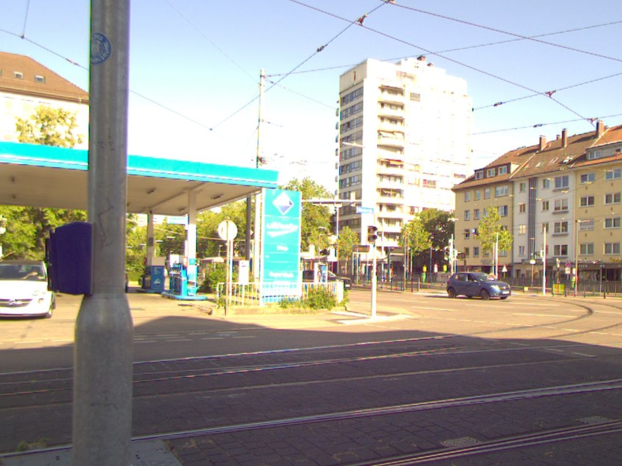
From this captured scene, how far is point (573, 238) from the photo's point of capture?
69964mm

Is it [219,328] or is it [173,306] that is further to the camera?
[173,306]

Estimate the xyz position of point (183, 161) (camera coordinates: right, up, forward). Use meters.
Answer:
(-4.76, 2.55, 23.01)

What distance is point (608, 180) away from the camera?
6596cm

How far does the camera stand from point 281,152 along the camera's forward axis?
3089 centimetres

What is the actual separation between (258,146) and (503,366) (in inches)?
1039

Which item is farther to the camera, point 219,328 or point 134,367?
point 219,328

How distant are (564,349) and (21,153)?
18.2m

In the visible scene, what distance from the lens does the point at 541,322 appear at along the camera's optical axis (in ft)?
48.9

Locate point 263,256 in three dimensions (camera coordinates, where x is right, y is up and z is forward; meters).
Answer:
(-1.56, -0.76, 19.87)

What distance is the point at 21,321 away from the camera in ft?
48.8

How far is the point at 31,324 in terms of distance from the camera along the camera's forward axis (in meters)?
14.4

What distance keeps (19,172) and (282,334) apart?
1663cm

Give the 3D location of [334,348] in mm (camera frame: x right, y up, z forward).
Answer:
(396, -1878, 9900)

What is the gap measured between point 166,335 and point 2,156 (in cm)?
1145

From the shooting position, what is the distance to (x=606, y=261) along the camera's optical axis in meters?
65.6

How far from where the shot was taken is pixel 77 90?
1734mm

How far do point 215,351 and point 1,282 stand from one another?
9.27 meters

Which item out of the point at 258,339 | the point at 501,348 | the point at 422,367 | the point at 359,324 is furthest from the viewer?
the point at 359,324

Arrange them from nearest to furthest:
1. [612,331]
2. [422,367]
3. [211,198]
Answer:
[422,367], [612,331], [211,198]

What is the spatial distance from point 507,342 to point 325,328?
15.0 ft

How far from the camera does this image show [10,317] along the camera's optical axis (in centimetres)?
1553

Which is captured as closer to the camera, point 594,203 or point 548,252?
point 594,203
